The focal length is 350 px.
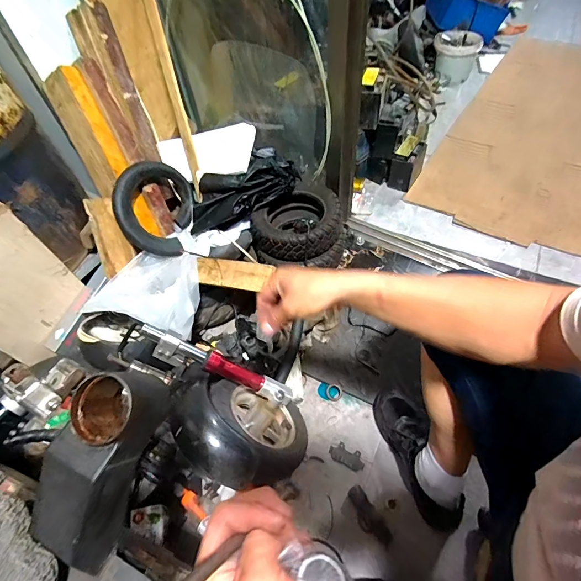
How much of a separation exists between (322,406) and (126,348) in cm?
49.2

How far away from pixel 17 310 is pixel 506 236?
1.36 metres

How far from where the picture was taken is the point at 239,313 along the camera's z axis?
3.346ft

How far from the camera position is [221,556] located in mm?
245

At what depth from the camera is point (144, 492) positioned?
2.605 ft

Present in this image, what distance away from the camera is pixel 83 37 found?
0.86 m

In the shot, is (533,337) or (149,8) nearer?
(533,337)

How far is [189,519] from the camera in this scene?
0.73 metres

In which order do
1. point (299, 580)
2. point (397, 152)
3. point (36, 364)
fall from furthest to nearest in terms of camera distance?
point (397, 152) → point (36, 364) → point (299, 580)

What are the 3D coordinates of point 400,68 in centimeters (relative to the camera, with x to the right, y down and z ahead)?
(49.1, -98.8, 154.6)

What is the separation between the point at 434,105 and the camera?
5.092 feet

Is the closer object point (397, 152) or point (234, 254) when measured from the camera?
point (234, 254)

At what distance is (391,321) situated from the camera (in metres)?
0.44

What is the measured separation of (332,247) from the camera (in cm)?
98.3

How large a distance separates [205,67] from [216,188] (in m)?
0.59

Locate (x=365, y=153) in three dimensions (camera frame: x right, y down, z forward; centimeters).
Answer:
(26.4, -48.4, 122.4)

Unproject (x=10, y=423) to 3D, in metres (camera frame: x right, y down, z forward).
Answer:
(-0.401, 0.191, 0.498)

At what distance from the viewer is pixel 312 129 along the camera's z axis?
3.808 ft

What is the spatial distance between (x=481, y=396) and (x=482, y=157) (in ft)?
3.57

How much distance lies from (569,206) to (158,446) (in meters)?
1.38

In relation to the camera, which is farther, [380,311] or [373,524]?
[373,524]

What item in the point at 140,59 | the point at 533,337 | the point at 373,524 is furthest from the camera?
the point at 140,59

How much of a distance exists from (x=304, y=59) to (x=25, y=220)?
1.09m
